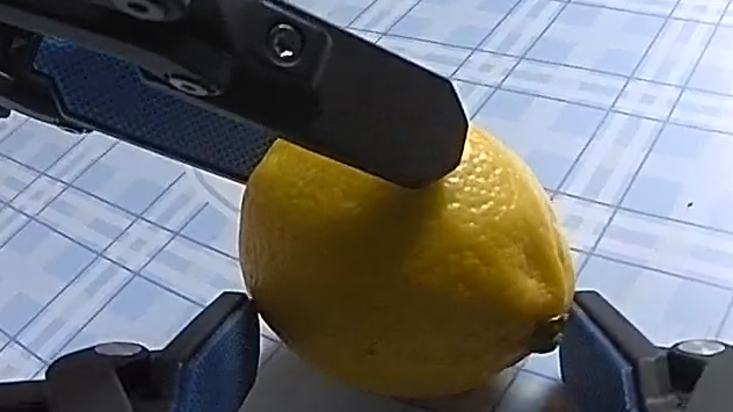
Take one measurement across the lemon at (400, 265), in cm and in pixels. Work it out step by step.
Physical size ≈ 5.1 cm
Edges: (243, 277), (569, 253)
Apparent size = √((569 - 243)² + (277 - 253)²) = 327 px
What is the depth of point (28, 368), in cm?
18.7
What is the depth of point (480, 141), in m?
0.132
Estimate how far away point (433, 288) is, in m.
0.121
